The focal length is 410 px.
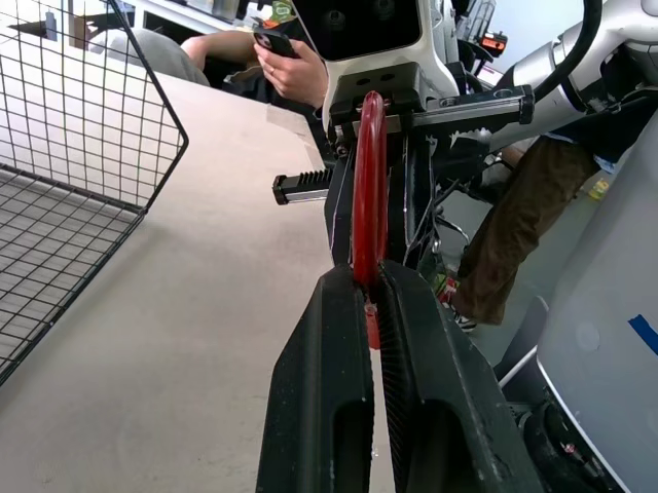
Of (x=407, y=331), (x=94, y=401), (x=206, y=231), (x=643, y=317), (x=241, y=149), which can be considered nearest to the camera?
(x=407, y=331)

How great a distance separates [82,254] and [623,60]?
0.38m

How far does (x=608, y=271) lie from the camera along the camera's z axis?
0.890 feet

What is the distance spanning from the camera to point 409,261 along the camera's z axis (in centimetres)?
12.5

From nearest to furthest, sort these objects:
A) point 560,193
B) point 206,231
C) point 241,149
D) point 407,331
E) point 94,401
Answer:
point 407,331 < point 94,401 < point 206,231 < point 241,149 < point 560,193

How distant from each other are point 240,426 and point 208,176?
0.24 m

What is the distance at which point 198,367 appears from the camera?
21.9cm

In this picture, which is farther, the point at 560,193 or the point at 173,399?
the point at 560,193

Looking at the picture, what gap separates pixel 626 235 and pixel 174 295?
29.0cm

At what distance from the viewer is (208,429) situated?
19.5 cm

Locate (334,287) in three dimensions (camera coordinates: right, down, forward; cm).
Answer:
(0.1, 0.8, 8.2)

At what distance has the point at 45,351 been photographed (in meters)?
0.20

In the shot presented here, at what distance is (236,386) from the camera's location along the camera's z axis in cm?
21.8

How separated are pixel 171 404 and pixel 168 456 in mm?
26

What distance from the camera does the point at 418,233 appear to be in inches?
5.04

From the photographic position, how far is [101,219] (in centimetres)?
28.4

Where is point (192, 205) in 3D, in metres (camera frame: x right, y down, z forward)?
(-0.109, -0.034, 0.330)

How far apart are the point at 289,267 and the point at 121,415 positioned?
15.3 centimetres

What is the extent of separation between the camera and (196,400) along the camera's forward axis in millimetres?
205

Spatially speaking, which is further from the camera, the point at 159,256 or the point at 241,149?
the point at 241,149

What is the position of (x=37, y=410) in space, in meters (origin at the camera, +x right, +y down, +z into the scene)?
(-0.126, 0.071, 0.175)

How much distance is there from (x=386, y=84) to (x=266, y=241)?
7.72 inches
